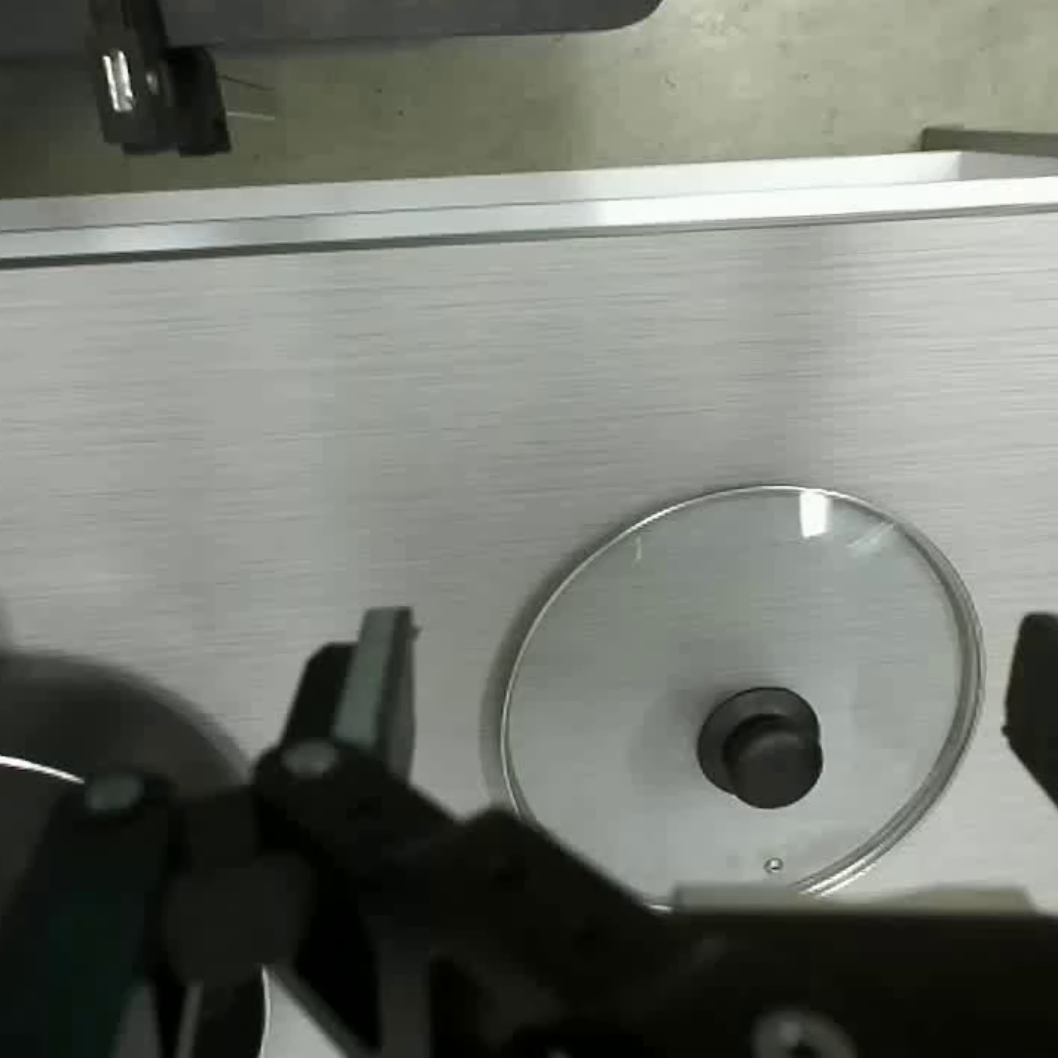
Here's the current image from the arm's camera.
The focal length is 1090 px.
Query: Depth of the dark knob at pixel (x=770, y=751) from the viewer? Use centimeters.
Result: 50.4 cm
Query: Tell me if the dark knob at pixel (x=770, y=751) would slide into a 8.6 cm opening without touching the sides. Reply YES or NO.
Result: YES
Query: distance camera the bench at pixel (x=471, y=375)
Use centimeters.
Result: 48.1 cm
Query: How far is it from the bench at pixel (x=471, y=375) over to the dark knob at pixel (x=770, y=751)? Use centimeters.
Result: 22.0 cm
